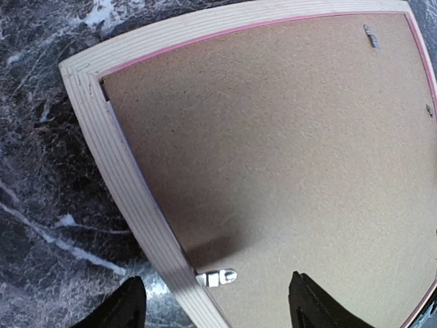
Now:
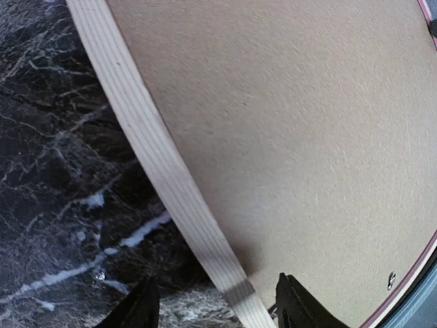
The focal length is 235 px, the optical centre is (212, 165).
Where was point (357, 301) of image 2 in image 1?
out of view
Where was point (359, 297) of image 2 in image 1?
out of view
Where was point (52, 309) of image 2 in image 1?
out of view
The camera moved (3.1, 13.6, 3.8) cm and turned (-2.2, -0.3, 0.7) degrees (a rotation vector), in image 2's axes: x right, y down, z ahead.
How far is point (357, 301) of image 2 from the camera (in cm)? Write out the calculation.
Match in image 1: out of view, so can't triangulate
Depth: about 14.2 cm
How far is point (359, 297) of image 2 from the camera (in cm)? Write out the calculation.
Match in image 1: out of view, so can't triangulate
Depth: about 14.3 cm
